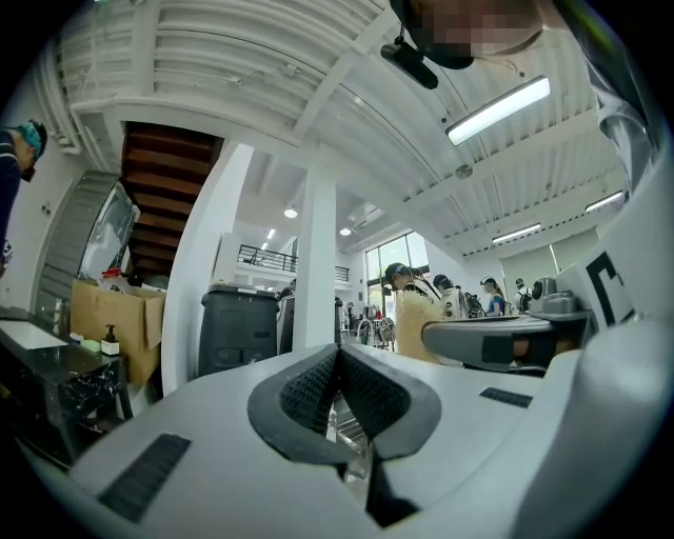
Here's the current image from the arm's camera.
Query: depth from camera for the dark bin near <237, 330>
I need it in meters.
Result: Estimated at 1.027 meters.
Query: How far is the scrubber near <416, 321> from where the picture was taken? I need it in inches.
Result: Approximately 5.4 inches.
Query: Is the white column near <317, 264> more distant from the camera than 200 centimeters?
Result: no
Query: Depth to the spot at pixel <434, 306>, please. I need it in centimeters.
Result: It's about 13.4 centimeters away.
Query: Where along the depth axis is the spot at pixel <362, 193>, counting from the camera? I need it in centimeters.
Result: Estimated at 210.7 centimeters.
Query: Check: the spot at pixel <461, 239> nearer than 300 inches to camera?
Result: yes
